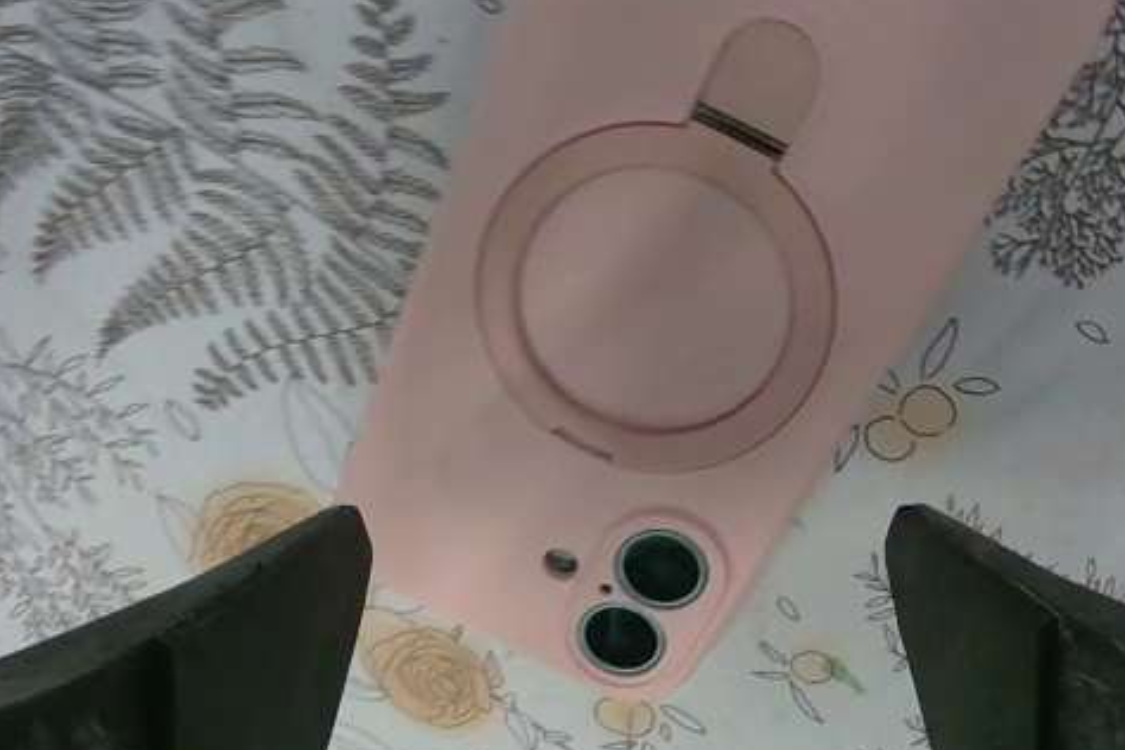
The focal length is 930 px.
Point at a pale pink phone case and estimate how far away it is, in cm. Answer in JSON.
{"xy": [789, 53], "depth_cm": 13.7}
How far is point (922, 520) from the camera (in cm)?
13.6
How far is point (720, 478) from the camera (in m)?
0.16
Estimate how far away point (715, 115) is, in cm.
14.1
